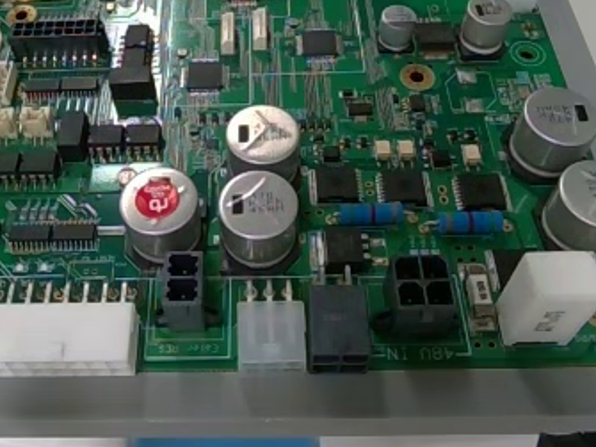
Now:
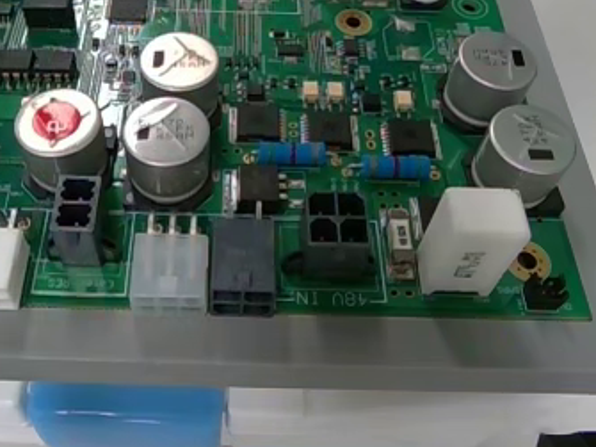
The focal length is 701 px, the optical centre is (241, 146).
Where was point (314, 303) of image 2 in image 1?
[403, 358]
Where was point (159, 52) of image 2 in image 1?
[243, 126]
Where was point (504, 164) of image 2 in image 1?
[575, 220]
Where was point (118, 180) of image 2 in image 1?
[212, 247]
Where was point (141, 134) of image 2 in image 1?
[235, 209]
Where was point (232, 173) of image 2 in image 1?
[317, 235]
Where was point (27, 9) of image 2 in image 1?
[113, 85]
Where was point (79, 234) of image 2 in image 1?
[188, 307]
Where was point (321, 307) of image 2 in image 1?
[410, 361]
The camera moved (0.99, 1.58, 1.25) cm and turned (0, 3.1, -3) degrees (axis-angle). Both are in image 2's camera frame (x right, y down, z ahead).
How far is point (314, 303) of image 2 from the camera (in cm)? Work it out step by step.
Same point in image 1: (403, 358)
Lens distortion: small
Without the rotation = (403, 358) rotated by (0, -3.1, 3) degrees = (352, 363)
Shift in y = 363 - 303 = 60 px
Pixels from centre = 363 - 146 = 217 px
Depth = (focal length × move down - pixels from centre × move ahead) / shift = (701 × 1.58 - 217 × 1.25) / 60 = (1107.58 - 271.25) / 60 = 836.33 / 60 = 13.9 cm
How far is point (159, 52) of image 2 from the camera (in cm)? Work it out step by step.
Same point in image 1: (243, 126)
Lens distortion: small
Without the rotation = (243, 126) rotated by (0, -3.1, 3) degrees = (206, 125)
Shift in y = 125 - 52 = 73 px
Pixels from centre = 125 - 146 = -21 px
Depth = (focal length × move down - pixels from centre × move ahead) / shift = (701 × 1.58 - (-21) × 1.25) / 73 = (1107.58 - (-26.25)) / 73 = 1133.83 / 73 = 15.5 cm
